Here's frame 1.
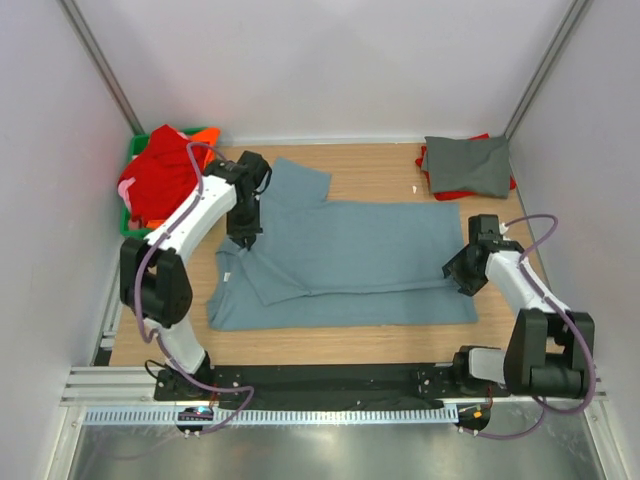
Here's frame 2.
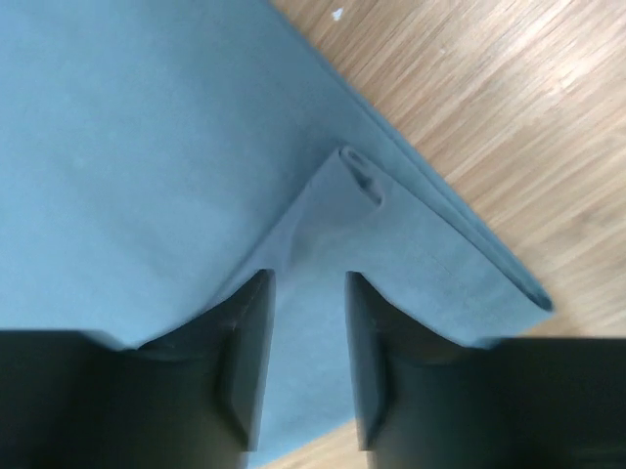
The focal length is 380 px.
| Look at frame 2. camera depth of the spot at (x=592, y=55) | 12.5 centimetres |
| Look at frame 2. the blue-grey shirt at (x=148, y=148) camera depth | 17.0 centimetres |
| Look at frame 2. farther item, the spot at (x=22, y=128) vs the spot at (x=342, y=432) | the spot at (x=342, y=432) |
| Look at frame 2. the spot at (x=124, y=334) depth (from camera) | 24.0 centimetres |
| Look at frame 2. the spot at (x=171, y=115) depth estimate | 16.0 centimetres |
